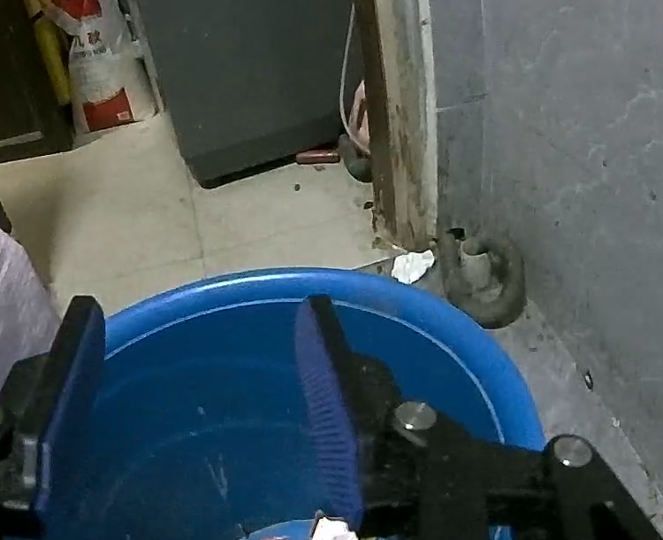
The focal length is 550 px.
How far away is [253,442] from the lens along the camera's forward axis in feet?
1.292

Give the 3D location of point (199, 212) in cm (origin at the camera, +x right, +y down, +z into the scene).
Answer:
(-27.5, -11.8, 110.7)

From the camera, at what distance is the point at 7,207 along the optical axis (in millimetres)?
1211

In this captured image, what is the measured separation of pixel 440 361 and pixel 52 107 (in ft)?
4.780

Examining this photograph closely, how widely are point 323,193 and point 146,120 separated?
2.260 ft

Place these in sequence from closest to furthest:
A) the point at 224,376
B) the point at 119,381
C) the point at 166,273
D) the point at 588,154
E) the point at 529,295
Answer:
the point at 119,381, the point at 224,376, the point at 588,154, the point at 529,295, the point at 166,273

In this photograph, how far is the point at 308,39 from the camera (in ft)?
3.331

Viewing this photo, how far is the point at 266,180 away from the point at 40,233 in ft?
1.765

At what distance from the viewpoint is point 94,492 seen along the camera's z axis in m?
0.306

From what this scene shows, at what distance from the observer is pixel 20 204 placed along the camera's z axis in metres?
1.221

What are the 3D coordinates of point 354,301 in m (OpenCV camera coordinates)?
(0.013, 0.018, 0.313)

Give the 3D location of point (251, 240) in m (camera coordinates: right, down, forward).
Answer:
(-0.151, -0.056, 1.021)

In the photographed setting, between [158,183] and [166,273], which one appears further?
[158,183]

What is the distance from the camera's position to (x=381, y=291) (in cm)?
30.8

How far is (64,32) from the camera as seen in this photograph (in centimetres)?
129.0

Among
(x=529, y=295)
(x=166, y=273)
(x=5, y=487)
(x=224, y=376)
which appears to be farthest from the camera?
(x=166, y=273)

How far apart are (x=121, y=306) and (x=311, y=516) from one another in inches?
24.07

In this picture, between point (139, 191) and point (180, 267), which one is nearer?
point (180, 267)

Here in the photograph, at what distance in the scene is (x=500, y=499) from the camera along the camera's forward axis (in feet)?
0.255

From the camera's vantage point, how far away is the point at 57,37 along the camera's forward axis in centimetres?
129.8

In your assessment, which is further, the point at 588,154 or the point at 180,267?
the point at 180,267

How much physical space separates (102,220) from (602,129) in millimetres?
1001

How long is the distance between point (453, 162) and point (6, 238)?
0.694 m
